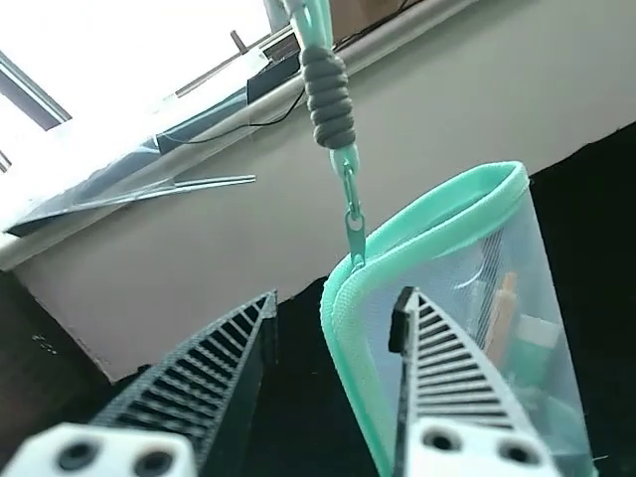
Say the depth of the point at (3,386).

62.9 cm

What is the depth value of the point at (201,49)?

73.4 cm

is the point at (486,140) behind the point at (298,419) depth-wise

yep

